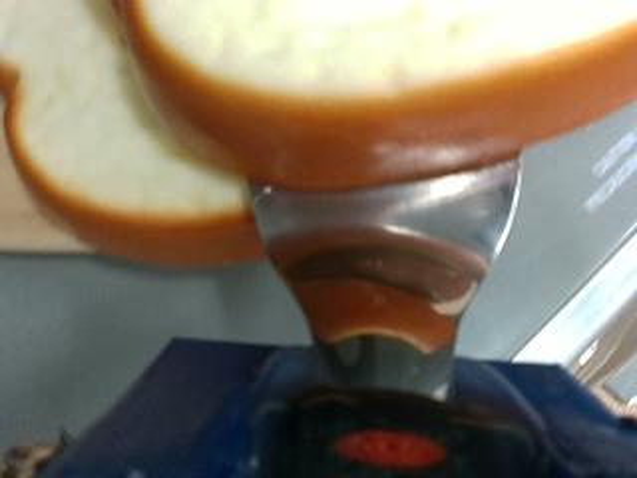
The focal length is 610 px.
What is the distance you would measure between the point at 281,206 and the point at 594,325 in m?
0.079

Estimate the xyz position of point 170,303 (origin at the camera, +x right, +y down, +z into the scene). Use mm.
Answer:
(-33, 14, 126)

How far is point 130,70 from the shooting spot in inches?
4.00

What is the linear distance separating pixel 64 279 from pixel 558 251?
105 mm

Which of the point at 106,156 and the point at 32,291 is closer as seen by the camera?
the point at 106,156

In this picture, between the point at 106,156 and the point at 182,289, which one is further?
the point at 182,289

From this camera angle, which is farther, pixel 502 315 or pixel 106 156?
pixel 502 315

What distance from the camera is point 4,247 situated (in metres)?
0.117

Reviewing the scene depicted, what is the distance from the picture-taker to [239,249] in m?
0.105

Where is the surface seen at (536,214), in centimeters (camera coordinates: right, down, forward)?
(4.6, -0.5, 13.5)

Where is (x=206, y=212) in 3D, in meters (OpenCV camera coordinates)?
(-0.019, -0.004, 0.096)

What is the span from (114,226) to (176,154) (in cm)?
1.5

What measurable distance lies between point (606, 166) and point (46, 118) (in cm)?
11.5

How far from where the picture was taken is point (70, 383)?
0.122 m

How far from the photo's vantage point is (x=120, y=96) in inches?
3.95

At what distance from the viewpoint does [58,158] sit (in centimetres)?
9.8

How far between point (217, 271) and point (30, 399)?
4.4cm

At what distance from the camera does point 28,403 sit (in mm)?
121

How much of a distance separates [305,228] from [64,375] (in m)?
0.064

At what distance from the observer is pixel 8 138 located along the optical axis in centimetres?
10.1

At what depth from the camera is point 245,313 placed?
0.125 m
